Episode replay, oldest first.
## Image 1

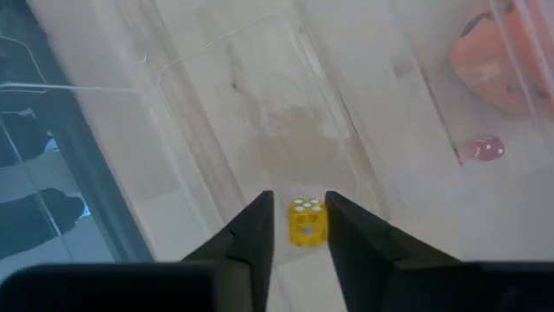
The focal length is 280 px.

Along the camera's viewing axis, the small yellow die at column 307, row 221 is 10.8 centimeters out.
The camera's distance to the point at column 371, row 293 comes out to 6.9 centimeters.
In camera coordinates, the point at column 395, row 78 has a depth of 20.5 centimeters.
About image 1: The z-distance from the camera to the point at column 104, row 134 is 22.9 centimeters.
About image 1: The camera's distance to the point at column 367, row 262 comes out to 7.0 centimeters.
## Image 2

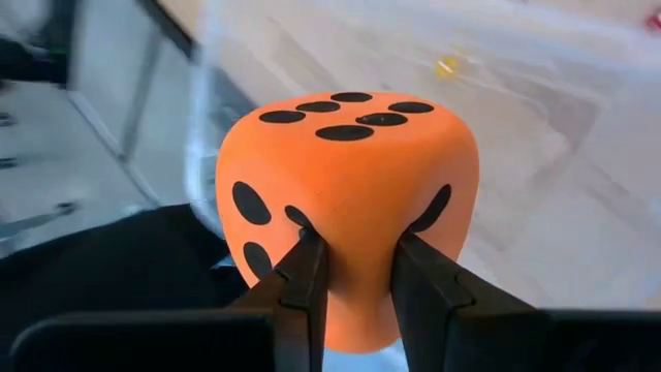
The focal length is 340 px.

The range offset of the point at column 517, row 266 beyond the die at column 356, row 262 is 19.8 centimeters.
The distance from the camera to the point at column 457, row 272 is 7.3 centimeters.
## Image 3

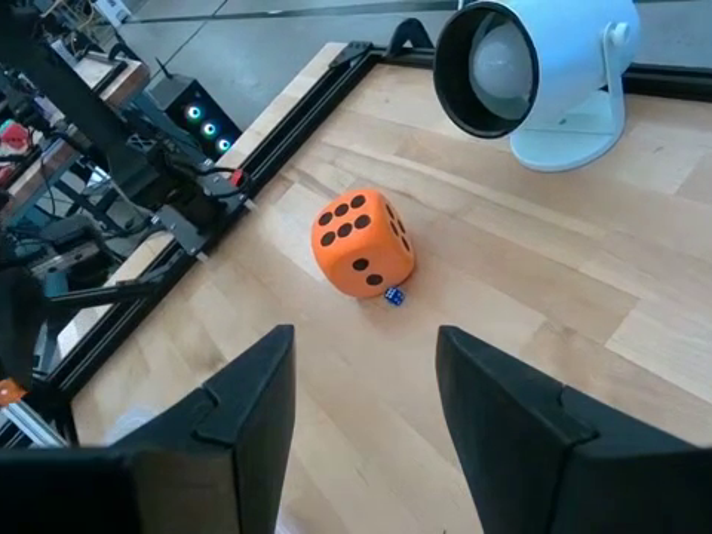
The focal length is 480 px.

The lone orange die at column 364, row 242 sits 44.9 centimeters from the camera.
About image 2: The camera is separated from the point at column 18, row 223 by 316.5 centimeters.
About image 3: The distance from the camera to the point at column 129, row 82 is 170.4 centimeters.
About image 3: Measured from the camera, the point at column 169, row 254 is 75.0 centimeters away.
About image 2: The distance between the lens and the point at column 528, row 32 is 24.1 centimeters.
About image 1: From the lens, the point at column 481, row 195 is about 20.8 centimeters away.
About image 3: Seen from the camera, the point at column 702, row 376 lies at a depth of 32.5 centimeters.
